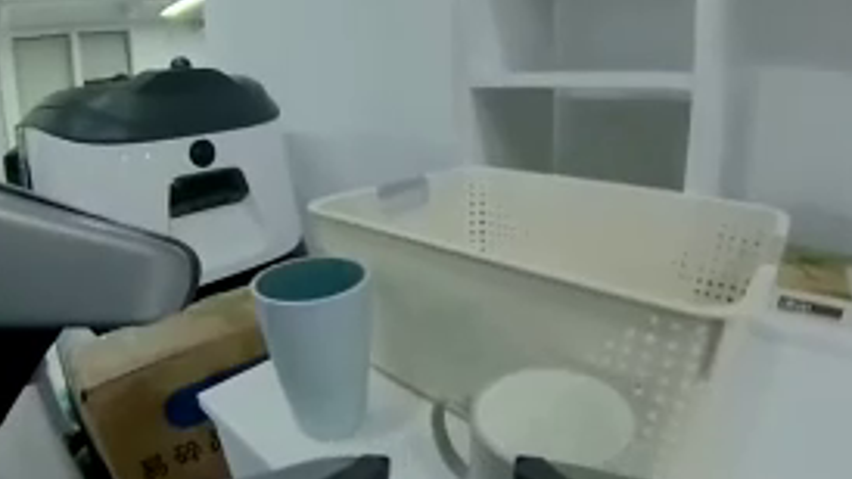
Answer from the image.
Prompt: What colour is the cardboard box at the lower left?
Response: The cardboard box is brown.

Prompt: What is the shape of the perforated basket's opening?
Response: Roughly rectangular with rounded corners

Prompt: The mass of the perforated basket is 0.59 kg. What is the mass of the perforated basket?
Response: 0.59 kg

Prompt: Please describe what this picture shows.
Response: The picture shows a tapered cup and a mug with a handle beside a large perforated basket, with a cardboard box, a machine with a dark top and white shelving also in view.

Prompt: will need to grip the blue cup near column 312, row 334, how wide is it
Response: Roughly 6.8 cm.

